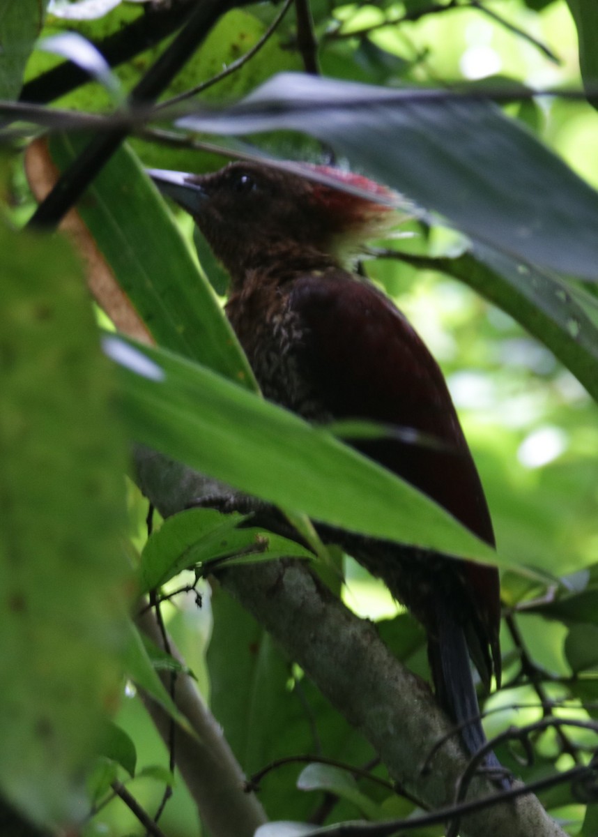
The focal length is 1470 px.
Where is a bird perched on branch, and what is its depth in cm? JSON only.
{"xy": [355, 376], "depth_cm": 47.0}
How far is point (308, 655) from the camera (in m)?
0.368
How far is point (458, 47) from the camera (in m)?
0.698
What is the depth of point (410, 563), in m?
0.474
